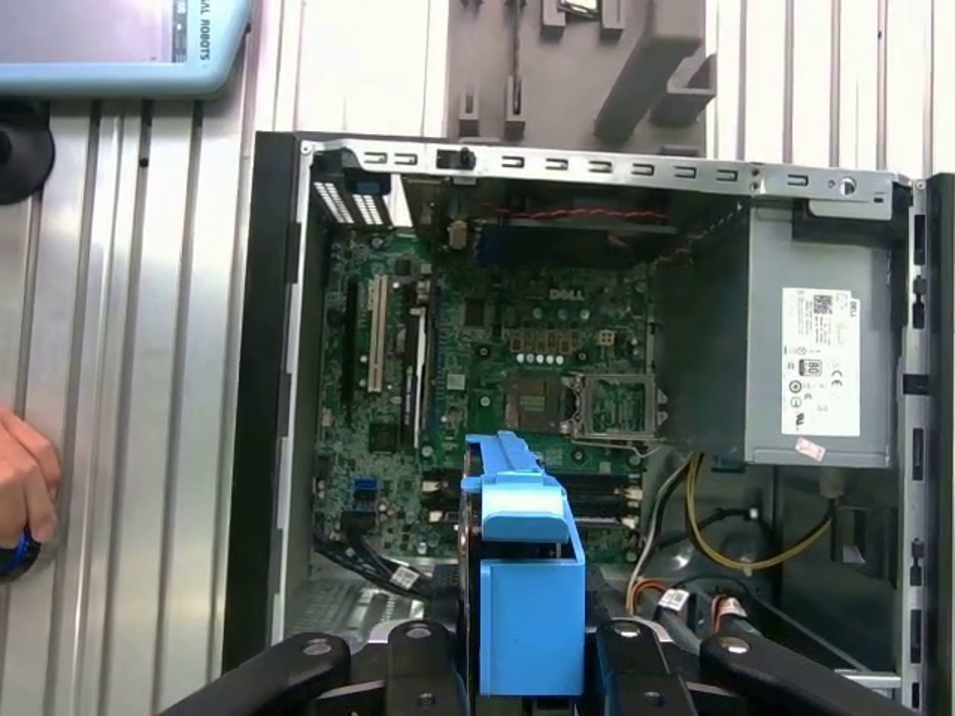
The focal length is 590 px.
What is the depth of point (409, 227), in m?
0.45
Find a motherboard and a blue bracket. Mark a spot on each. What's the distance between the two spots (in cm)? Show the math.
Motherboard: pixel (452, 339), depth ≈ 44.5 cm
Blue bracket: pixel (531, 595), depth ≈ 11.7 cm
Offset across the image ≈ 7.0 cm
Depth offset = 44.5 - 11.7 = 32.8 cm
Distance = √(offset across the image² + depth offset²) = √(7.0² + 32.8²) = 33.5 cm
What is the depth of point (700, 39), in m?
0.33
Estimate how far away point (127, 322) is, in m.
0.46
